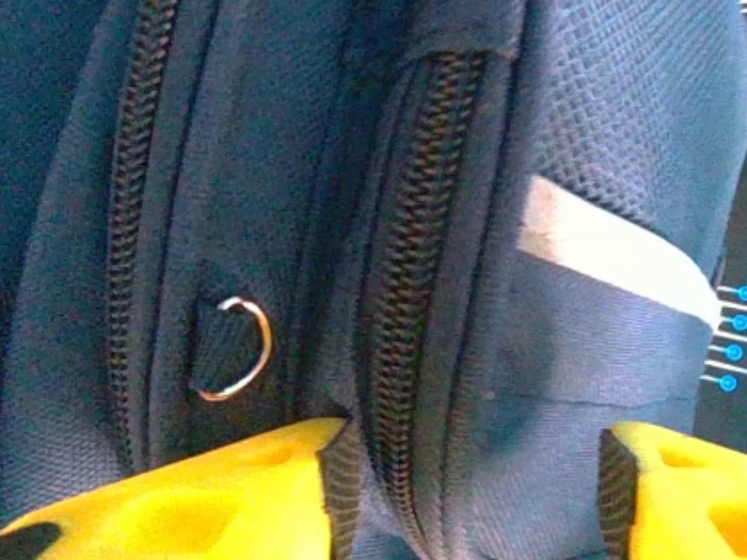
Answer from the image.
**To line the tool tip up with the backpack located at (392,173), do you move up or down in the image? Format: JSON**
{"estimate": "up"}

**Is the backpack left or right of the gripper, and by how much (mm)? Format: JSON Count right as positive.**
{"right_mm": -10}

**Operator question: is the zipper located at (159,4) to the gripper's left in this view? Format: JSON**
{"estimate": true}

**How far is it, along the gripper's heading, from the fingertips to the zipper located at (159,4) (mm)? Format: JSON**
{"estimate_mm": 9}

